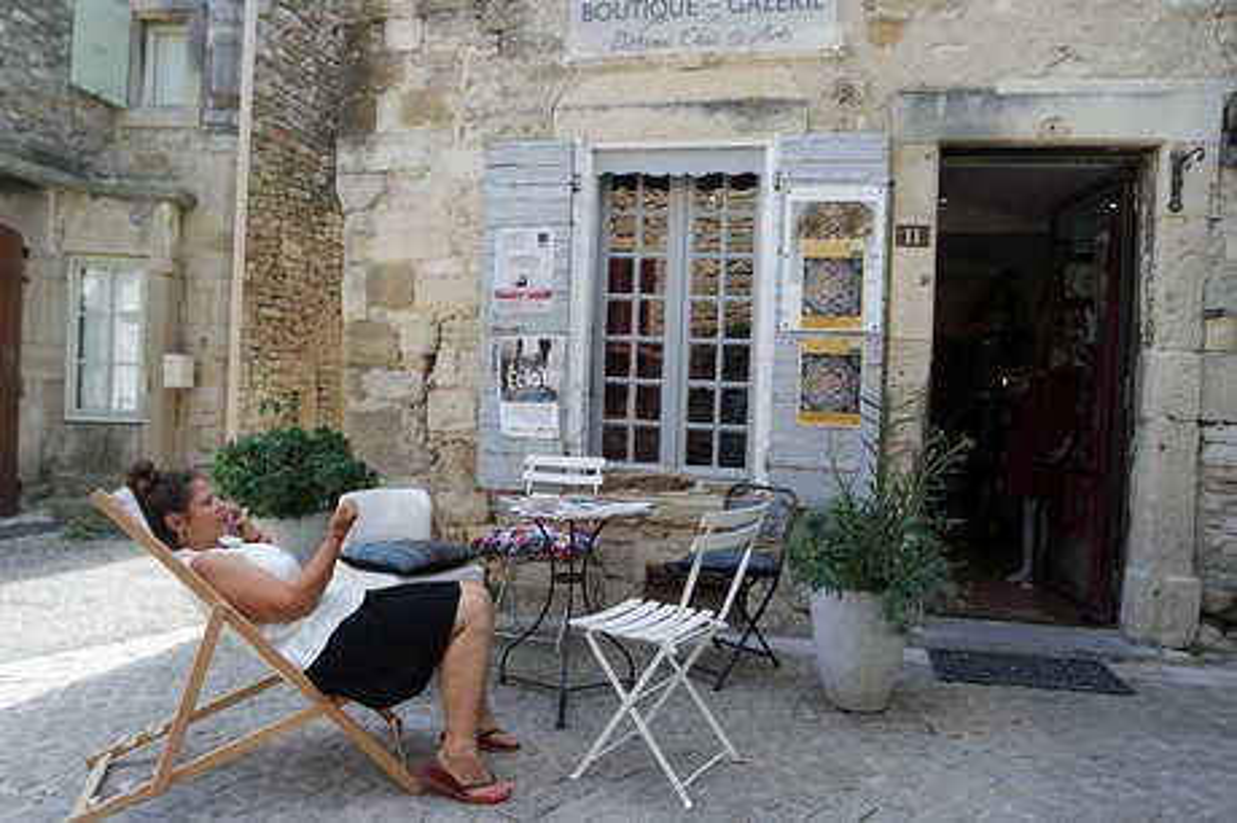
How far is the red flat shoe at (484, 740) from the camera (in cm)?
265.5
